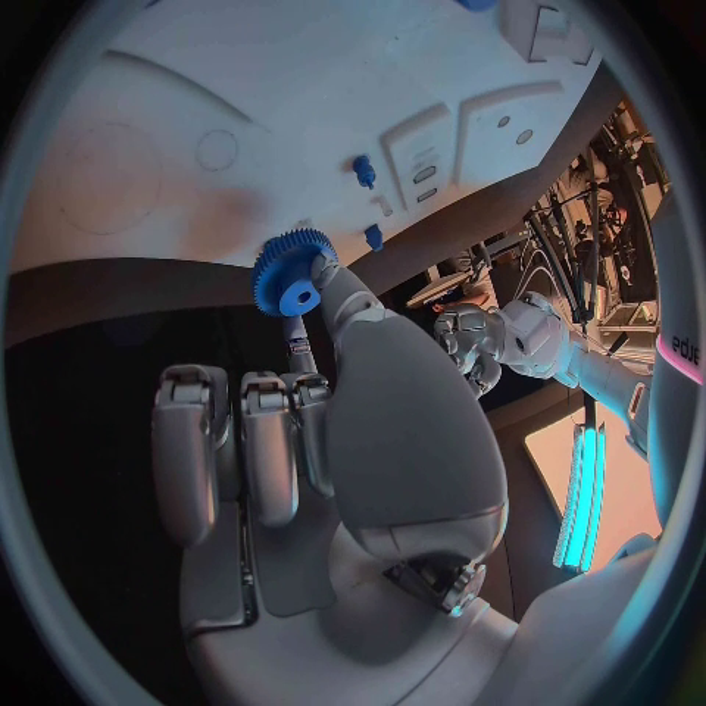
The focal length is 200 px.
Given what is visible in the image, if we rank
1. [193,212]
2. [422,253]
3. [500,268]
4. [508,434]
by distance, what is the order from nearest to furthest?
[193,212] → [422,253] → [500,268] → [508,434]

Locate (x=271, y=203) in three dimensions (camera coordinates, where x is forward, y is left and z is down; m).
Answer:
(0.127, 0.057, -0.090)

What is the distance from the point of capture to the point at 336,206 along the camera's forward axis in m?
0.165

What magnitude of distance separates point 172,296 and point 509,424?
117.68 inches

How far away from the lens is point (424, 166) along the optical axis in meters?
0.136

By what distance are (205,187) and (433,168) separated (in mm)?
180

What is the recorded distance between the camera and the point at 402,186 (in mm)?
156

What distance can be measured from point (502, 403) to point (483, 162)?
3.125m

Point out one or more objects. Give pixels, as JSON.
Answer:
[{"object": "small blue toothed plastic gear", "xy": [289, 275]}]

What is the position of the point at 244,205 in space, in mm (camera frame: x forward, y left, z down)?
(115, 73, -84)

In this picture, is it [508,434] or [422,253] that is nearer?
[422,253]

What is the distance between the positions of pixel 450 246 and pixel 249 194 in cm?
48.8

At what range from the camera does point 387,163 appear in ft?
0.434

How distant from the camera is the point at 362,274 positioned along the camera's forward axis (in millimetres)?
395

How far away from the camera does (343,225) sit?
200 mm

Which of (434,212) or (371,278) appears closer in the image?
(434,212)

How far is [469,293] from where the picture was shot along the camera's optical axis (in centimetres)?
165.3

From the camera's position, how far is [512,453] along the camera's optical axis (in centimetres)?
159.9
